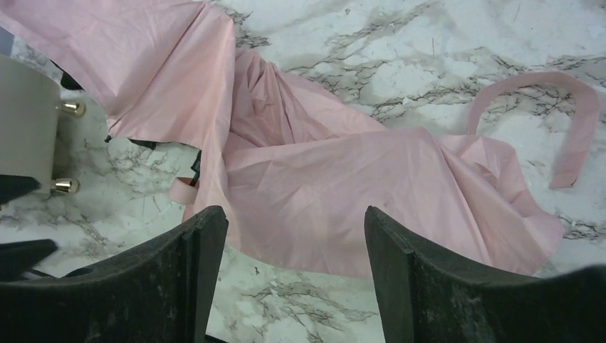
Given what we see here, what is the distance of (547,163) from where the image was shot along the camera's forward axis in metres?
0.288

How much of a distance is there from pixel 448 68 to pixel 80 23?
332mm

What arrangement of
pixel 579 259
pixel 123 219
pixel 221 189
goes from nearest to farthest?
pixel 221 189 → pixel 579 259 → pixel 123 219

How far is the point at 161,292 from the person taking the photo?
0.274 ft

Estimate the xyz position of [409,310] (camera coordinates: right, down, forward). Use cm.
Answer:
(2.9, 3.8, 8.5)

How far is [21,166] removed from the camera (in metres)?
0.403

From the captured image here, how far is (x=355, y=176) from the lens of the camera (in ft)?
0.765

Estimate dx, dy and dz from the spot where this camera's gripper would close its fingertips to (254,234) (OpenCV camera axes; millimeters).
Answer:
(-27, 21, 53)

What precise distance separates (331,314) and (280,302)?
0.061 metres

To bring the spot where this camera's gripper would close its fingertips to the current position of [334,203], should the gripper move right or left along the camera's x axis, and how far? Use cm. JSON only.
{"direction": "right", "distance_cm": 2.7}

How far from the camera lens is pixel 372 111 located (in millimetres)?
346

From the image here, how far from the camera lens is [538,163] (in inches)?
11.40

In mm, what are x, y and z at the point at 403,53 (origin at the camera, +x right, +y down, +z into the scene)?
(109, -133, 342)

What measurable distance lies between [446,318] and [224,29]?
28.2cm

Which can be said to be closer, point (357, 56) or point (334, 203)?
point (334, 203)

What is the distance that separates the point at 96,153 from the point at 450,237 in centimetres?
50.7

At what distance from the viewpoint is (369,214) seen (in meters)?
0.138

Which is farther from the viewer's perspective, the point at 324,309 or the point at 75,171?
the point at 75,171

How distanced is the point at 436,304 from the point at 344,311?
29.2 cm

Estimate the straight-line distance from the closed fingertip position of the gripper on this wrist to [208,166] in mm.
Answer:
78

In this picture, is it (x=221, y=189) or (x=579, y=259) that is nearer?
(x=221, y=189)

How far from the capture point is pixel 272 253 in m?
0.205

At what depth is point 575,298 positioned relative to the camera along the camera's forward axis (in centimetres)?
3.6

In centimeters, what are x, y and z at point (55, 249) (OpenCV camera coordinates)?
(-19.9, 6.0, 24.4)

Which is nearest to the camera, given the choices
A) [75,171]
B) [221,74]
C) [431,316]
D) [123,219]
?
[431,316]

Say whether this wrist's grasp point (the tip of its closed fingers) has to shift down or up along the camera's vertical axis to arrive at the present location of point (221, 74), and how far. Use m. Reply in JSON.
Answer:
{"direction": "up", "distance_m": 0.096}

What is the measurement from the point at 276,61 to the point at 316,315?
0.307 meters
